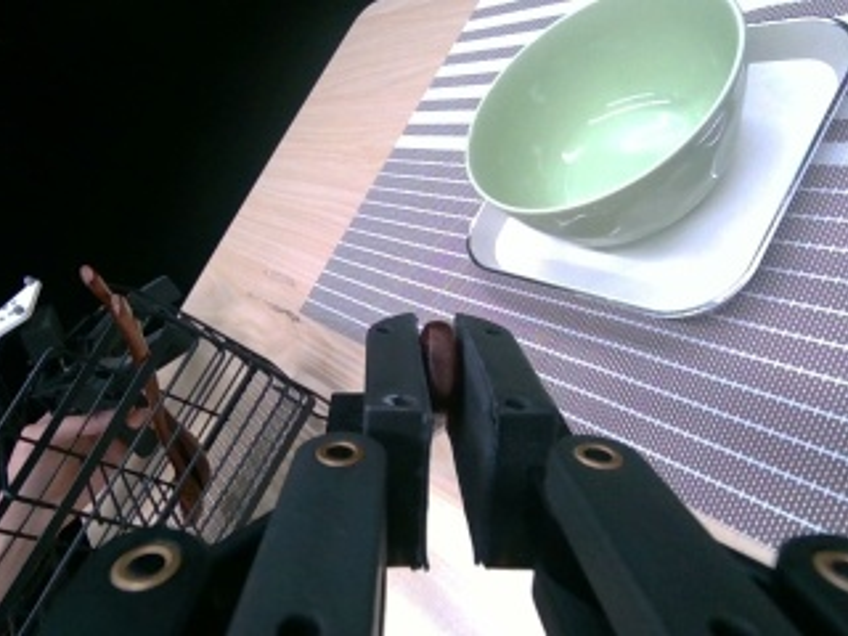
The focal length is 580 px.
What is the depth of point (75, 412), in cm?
42.3
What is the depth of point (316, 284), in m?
0.45
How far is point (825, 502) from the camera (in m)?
0.19
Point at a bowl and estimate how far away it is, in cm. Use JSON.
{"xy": [605, 125], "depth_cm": 30.1}
